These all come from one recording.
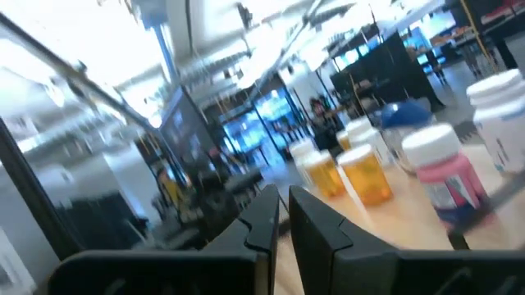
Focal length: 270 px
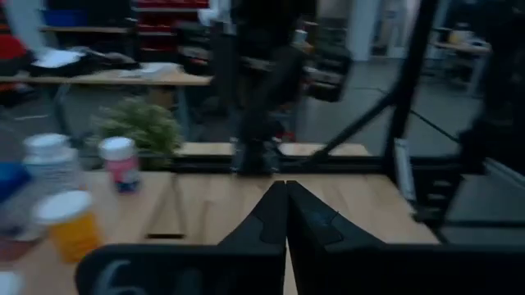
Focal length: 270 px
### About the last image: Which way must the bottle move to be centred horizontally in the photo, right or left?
Right.

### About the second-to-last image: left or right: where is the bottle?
Right.

